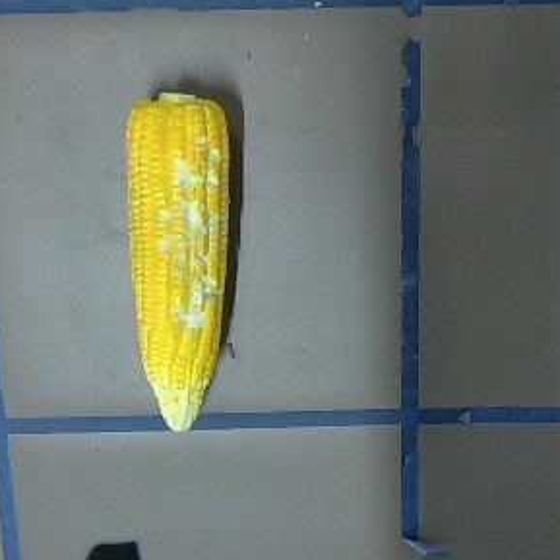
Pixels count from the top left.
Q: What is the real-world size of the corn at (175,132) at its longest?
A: 18.1 centimeters
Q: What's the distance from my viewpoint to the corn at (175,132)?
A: 43.3 centimeters
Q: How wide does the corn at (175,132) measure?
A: 4.7 centimeters
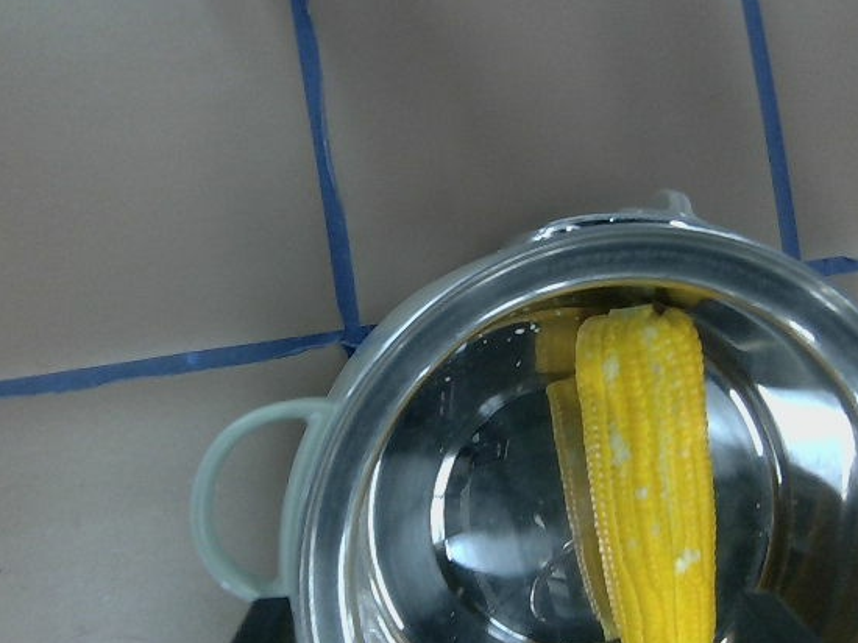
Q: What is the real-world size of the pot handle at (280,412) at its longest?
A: 6.2 centimeters
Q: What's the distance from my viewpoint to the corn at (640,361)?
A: 27.7 centimeters
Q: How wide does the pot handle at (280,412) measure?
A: 3.7 centimeters
